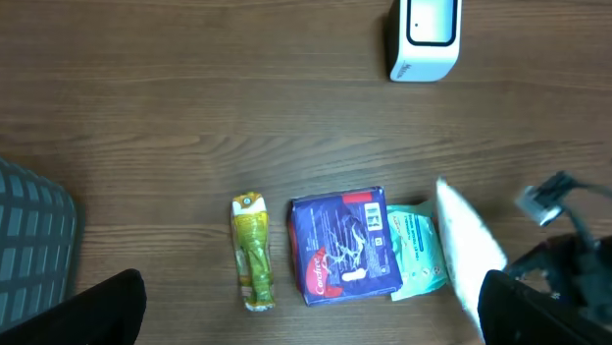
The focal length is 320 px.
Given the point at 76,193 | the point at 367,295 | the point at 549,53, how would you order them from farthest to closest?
1. the point at 549,53
2. the point at 76,193
3. the point at 367,295

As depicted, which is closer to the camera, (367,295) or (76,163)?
(367,295)

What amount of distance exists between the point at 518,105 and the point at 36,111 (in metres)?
0.721

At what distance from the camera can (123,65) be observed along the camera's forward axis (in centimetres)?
46.3

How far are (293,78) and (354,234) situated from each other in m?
0.251

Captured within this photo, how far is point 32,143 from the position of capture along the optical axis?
1.401ft

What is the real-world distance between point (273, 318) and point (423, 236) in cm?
22.4

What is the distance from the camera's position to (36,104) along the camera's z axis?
0.439 metres

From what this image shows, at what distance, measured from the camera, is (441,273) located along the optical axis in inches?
16.38

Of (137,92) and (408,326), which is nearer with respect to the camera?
(408,326)

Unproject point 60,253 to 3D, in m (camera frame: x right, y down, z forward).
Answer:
(-0.270, 0.088, 0.346)

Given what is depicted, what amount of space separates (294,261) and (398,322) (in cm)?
16.7

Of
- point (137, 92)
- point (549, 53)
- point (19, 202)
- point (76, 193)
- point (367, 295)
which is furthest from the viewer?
point (549, 53)

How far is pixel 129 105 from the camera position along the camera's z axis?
1.480ft

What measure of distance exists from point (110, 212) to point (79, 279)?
0.089 metres

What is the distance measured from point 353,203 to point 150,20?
408 millimetres

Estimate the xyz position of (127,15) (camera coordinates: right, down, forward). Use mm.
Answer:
(-269, -237, 479)

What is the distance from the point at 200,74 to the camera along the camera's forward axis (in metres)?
0.471

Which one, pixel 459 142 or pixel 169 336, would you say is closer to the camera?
pixel 169 336

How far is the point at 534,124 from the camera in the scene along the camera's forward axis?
1.667ft

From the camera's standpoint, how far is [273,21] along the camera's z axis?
50.0cm

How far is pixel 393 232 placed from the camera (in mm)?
422

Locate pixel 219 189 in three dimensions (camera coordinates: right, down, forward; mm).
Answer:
(-119, 23, 439)
